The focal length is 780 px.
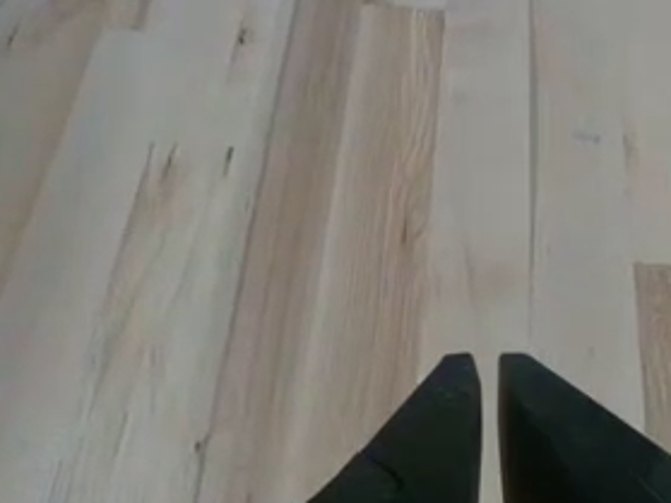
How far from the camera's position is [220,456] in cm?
29.7

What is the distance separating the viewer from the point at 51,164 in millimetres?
373

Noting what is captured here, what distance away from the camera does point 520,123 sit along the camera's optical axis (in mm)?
363

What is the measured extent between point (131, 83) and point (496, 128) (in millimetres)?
181

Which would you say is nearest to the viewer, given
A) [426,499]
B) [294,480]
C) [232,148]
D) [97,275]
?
[426,499]

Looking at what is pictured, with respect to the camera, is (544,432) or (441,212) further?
(441,212)

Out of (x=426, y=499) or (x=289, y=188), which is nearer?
(x=426, y=499)

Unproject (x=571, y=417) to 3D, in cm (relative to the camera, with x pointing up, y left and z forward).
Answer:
(-1.8, -2.5, 8.1)

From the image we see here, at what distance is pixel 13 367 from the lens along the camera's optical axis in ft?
1.06

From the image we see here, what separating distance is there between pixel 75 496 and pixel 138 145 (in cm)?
16.1

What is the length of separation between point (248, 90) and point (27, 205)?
0.373 ft

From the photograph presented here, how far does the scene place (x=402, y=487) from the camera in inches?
2.63

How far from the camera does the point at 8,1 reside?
432 mm

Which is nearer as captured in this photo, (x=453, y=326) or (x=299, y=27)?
(x=453, y=326)

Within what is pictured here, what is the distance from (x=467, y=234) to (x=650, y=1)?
0.586ft

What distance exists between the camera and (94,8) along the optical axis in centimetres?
42.5

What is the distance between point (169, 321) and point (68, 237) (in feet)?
0.21

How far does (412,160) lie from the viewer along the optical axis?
35.8cm

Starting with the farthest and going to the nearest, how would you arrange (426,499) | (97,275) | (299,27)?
(299,27) → (97,275) → (426,499)

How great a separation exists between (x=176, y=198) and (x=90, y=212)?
38 millimetres

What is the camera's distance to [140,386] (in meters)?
0.31

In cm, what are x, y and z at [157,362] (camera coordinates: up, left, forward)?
(-4.4, 6.9, 31.8)

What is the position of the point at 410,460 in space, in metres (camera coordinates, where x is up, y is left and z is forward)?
(-0.019, -0.007, 0.072)
